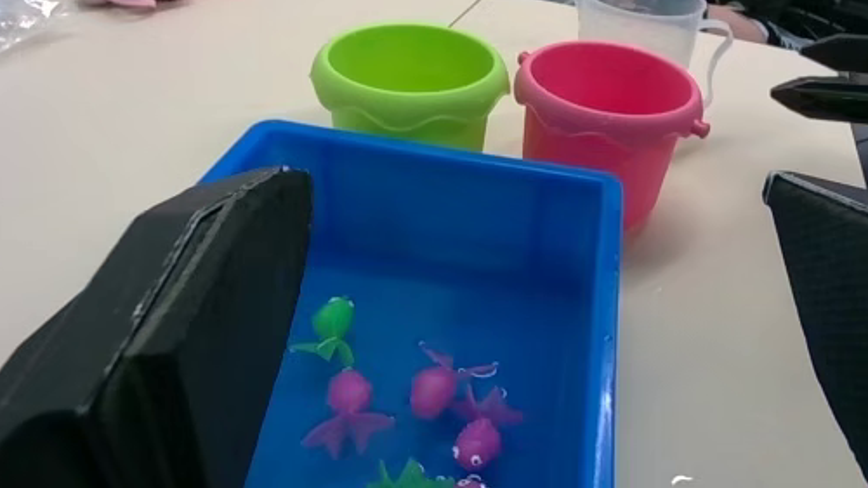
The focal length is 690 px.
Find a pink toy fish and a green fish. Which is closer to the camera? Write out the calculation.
Pink toy fish: at (351, 393), depth ≈ 27.8 cm
Green fish: at (332, 320), depth ≈ 30.9 cm
Comparison: 27.8 < 30.9
Closer: pink toy fish
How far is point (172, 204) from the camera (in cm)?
7.8
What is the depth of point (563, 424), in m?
0.281
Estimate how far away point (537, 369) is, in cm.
30.7
